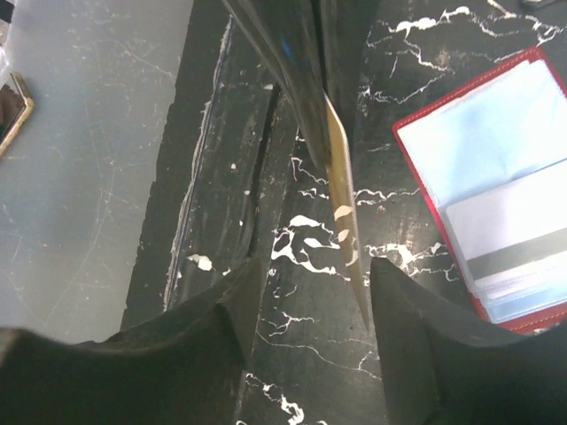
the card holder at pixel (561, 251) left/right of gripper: Right
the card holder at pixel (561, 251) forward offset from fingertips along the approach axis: 4.1 cm
